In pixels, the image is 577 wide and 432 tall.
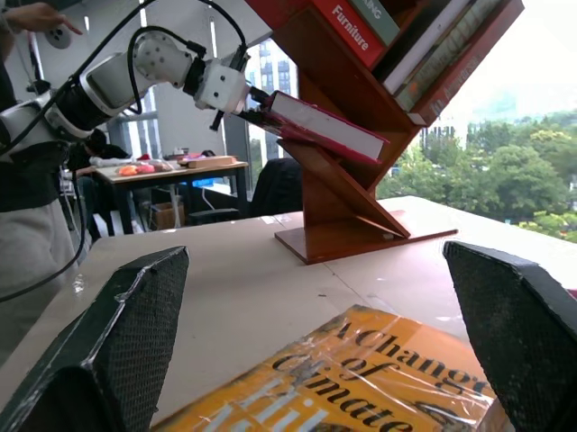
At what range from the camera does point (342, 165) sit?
585 millimetres

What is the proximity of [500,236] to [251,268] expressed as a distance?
385 millimetres

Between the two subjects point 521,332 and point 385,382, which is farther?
point 385,382

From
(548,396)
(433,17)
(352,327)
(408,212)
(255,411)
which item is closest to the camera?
(548,396)

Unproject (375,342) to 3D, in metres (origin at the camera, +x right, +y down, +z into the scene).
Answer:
(0.074, 0.103, 0.286)

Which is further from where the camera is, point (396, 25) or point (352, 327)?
point (396, 25)

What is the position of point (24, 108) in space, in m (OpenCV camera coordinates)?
(-0.329, -0.137, 0.445)

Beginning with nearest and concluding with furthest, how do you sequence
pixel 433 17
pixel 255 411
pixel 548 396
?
pixel 548 396
pixel 255 411
pixel 433 17

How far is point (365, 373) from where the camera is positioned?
9.97 inches

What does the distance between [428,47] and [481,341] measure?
0.44 meters

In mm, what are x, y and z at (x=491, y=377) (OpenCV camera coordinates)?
(46, 36, 78)

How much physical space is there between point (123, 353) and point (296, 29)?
1.583ft

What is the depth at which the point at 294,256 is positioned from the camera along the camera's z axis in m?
0.54

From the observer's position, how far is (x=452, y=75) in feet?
1.38

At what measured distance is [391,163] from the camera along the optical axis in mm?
474

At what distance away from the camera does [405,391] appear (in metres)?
0.23

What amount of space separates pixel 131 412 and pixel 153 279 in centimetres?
2.6

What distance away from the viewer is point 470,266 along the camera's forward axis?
89mm

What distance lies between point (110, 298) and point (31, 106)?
0.50 metres

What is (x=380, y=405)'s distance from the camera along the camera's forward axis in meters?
0.22

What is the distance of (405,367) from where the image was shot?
0.835 ft

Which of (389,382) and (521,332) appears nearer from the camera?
(521,332)

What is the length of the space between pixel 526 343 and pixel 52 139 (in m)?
0.54
